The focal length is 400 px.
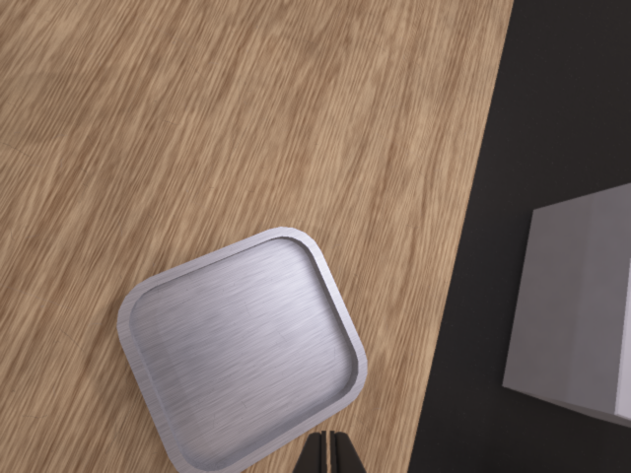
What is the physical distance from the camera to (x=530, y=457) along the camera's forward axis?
1.193 meters

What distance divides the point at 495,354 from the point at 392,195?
107.9 centimetres

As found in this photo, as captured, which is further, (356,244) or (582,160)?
(582,160)

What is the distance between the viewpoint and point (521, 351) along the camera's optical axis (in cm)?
118.3

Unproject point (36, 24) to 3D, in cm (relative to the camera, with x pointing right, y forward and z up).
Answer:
(-19.4, 27.5, 14.8)

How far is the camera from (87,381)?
249 mm

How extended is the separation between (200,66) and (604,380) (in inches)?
43.20

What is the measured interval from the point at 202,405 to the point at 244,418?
0.030m

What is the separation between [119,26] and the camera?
292 millimetres

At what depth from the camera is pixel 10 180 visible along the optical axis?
0.834 ft

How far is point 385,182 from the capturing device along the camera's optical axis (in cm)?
33.8

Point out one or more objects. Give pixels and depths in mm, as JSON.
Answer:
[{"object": "tray", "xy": [242, 350], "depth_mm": 277}]

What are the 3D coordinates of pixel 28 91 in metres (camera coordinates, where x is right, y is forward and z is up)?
(-0.193, 0.266, 0.098)

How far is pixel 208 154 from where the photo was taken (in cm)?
29.6

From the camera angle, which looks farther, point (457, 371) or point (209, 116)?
point (457, 371)

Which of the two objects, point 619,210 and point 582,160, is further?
point 582,160

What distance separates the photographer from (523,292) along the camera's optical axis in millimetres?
1260

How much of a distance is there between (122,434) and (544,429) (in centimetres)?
136.6
